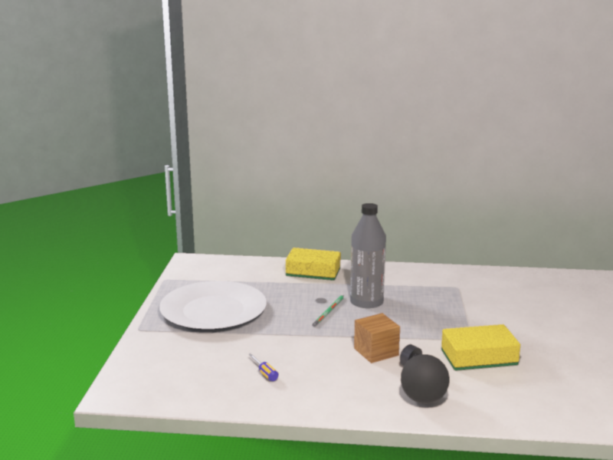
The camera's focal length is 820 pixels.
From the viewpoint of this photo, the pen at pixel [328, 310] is 5.0 feet away.
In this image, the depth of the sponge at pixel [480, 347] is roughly 4.4 feet.
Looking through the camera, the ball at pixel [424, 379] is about 4.0 feet away.
